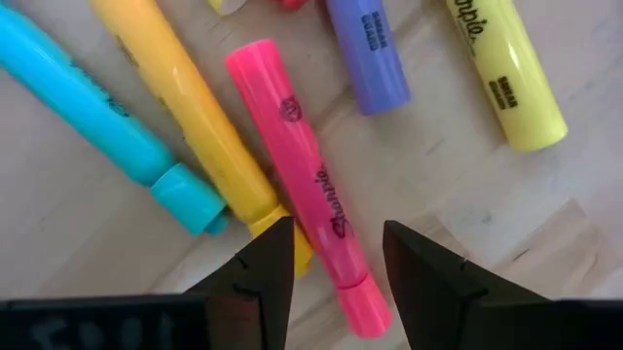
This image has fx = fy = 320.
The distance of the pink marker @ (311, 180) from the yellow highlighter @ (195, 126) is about 4.3 centimetres.
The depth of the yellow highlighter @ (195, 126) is 10.4 centimetres.
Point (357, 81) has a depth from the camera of 10.8 centimetres.
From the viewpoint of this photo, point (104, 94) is 10.5 centimetres away.
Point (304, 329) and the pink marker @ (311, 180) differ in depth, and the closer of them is the pink marker @ (311, 180).
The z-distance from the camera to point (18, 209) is 12.3 centimetres.
